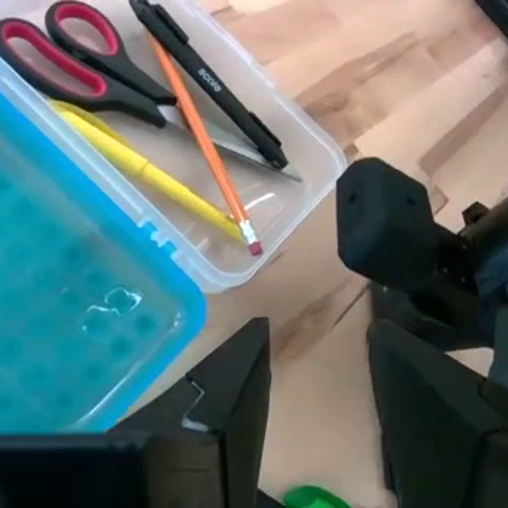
[request] Counting everything to the gripper's left as seen by the camera, is the yellow pencil at (136, 162) one of the things counted?
[reply] Yes.
[request] If this photo were flipped horizontally, which side would the yellow pencil at (136, 162) be on, right or left?
[reply] Right.
